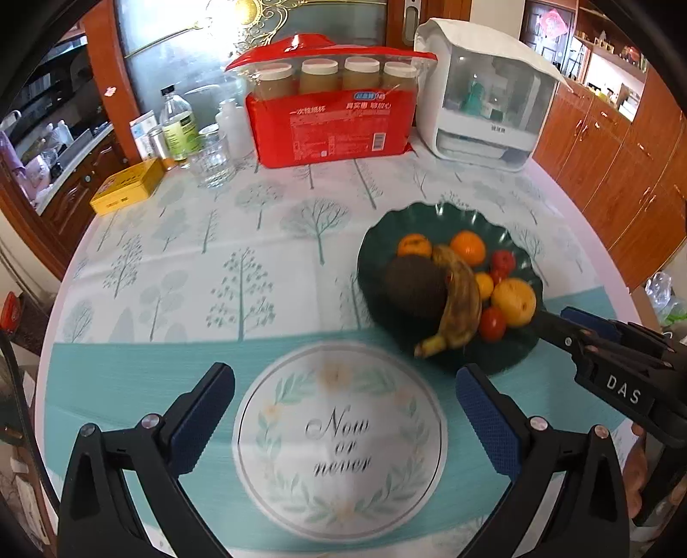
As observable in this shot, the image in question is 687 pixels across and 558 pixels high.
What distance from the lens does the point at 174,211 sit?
15.08 inches

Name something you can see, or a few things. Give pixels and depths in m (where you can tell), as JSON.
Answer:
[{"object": "glass", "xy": [209, 159]}, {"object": "yellow tin", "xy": [129, 186], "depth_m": 0.378}, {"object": "plate", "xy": [386, 241], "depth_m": 0.314}, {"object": "white appliance", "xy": [484, 94], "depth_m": 0.331}]

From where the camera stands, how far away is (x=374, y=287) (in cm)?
27.3

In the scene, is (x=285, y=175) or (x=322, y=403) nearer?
(x=322, y=403)

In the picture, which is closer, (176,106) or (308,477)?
(308,477)

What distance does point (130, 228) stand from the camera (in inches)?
14.52

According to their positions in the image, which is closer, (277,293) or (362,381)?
(362,381)

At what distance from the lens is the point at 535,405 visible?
0.219m

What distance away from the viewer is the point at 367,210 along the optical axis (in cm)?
36.8

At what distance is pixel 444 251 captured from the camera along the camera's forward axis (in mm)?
280

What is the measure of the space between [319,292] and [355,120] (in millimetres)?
295

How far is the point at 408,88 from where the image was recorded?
328mm

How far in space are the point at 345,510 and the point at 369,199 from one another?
1.302ft

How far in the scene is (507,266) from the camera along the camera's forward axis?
282 millimetres

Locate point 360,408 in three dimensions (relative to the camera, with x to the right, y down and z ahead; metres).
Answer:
(0.017, 0.110, 0.230)

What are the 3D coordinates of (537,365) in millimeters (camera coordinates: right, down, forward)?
(233, 89, 243)

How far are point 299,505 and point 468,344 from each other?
0.233 meters

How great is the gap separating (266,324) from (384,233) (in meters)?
0.176
